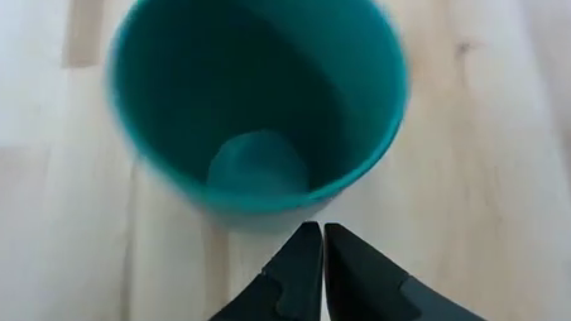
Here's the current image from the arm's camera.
Estimate how far from the lens the spot at pixel (233, 51) is. (Unit: centimetres) In camera coordinates, the spot at pixel (233, 51) has a depth of 14.6 cm.
I want to know how far the spot at pixel (557, 234) is from the spot at pixel (158, 214). (Unit: centimetres) Measured point to point, the spot at pixel (557, 234) and the spot at pixel (158, 214) are 19.6 cm apart.
From the camera's point of view, is the dark teal-green cup at (255, 76) more than 30 cm away? Write 1 for yes and 0 for no. 0
Which has the larger depth value, the spot at pixel (158, 214) or the spot at pixel (269, 17)? Between the spot at pixel (158, 214) and the spot at pixel (269, 17), the greater distance from the camera belongs to the spot at pixel (158, 214).
The spot at pixel (139, 214) is how far from the dark teal-green cup at (255, 76)? (Unit: centimetres) The segment joining the dark teal-green cup at (255, 76) and the spot at pixel (139, 214) has a length of 8.7 cm.
How far away from the viewer does the spot at pixel (24, 199) sit? (Unit: centimetres) The image puts the spot at pixel (24, 199) at a depth of 19.0 cm.
Guess how far the spot at pixel (139, 214) is from the lens. (Unit: centimetres) The image puts the spot at pixel (139, 214) at a depth of 19.1 cm.
What is the distance between the spot at pixel (523, 274) and the spot at pixel (233, 51), measured point to point? (Unit: centimetres) The distance from the spot at pixel (523, 274) to the spot at pixel (233, 51) is 16.9 cm.
